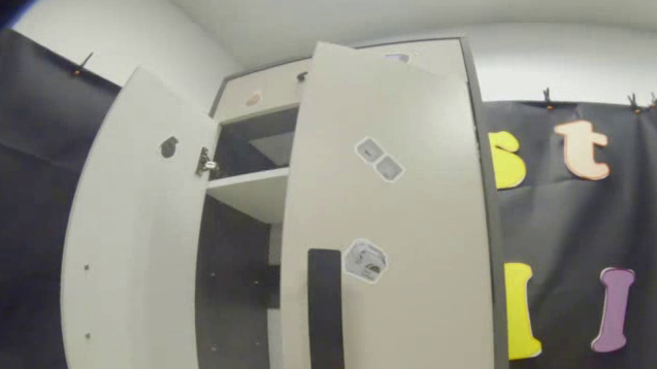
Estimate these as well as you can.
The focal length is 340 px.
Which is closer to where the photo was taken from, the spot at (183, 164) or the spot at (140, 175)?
The spot at (140, 175)
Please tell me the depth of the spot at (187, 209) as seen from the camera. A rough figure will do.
~56 centimeters
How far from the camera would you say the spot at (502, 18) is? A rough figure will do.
~161 centimeters
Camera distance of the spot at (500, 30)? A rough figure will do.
~139 centimeters
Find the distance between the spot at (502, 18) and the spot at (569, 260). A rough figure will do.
~174 centimeters
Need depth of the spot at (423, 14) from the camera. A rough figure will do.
~175 centimeters
